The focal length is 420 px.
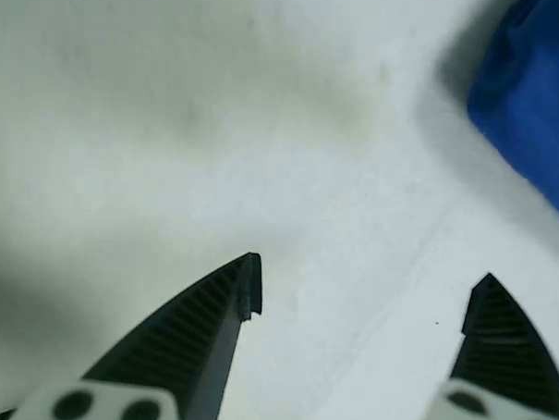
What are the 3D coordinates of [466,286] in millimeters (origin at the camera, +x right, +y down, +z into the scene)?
(84, 34, 186)

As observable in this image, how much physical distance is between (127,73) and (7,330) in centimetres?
12.1

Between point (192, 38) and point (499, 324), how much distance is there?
0.432 feet

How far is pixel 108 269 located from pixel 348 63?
127 millimetres

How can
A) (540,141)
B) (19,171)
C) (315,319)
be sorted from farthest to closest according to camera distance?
(315,319)
(19,171)
(540,141)

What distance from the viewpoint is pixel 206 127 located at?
6.27 inches

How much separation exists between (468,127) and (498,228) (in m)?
0.05

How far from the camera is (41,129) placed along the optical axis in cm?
15.7

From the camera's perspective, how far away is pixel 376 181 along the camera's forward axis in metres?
0.17

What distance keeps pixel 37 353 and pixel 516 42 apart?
0.732ft

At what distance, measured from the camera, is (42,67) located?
0.494ft

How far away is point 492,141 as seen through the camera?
0.483 feet

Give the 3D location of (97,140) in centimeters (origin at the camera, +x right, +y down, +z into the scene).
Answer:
(-6.9, -2.6, 15.9)

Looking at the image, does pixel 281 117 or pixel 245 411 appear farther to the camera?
pixel 245 411

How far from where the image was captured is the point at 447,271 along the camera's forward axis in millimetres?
183

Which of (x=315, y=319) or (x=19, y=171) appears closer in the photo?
(x=19, y=171)

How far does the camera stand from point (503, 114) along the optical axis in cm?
13.7

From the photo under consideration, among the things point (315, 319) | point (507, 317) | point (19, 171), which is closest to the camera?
point (507, 317)

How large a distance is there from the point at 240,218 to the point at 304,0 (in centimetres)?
8.5

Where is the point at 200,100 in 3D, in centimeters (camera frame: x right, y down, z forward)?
(-2.9, -4.1, 15.6)

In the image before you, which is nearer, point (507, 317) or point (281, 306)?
point (507, 317)

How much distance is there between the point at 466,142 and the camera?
6.55 inches

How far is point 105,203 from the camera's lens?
0.546 ft
